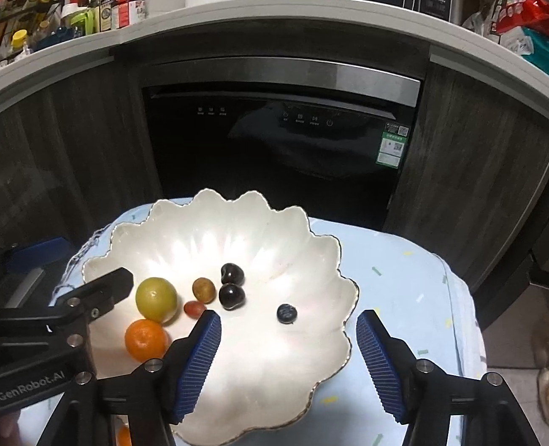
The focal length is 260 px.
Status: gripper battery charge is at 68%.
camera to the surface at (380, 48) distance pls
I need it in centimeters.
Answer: 31.8
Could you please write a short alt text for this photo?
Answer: A robot gripper reaches over a white scalloped dish of small round fruit-like items in front of dark kitchen cabinets.
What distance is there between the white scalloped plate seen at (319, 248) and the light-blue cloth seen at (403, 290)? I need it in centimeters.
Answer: 12.5
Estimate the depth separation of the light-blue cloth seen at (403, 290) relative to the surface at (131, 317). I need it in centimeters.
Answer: 3.9
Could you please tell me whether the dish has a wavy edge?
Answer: Yes, the dish has a wavy, scalloped edge.
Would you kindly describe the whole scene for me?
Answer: A white scalloped dish holding several small round, fruit-like items in green, orange, brown and near-black sits on a light-blue patterned cloth. Behind it are dark cabinets and a built-in black appliance under a pale curved counter with assorted packages on top. Black and dark-blue gripper parts reach in from the lower edge and left side.
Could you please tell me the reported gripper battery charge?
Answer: It is 68%.
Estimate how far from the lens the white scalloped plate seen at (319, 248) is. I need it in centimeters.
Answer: 27.1
